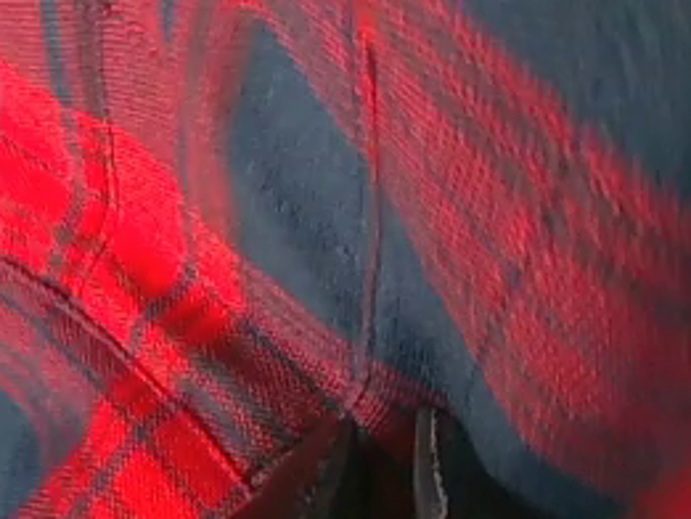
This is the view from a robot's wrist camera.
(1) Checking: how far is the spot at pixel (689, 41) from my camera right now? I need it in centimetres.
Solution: roughly 9.5 cm
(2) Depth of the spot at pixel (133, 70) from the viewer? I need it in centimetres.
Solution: roughly 16.7 cm
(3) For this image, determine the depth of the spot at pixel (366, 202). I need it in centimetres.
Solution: roughly 13.2 cm
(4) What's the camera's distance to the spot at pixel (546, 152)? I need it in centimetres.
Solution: roughly 11.1 cm
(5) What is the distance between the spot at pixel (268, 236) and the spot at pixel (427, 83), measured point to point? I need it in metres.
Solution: roughly 0.041 m
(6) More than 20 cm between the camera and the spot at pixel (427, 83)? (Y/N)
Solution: N
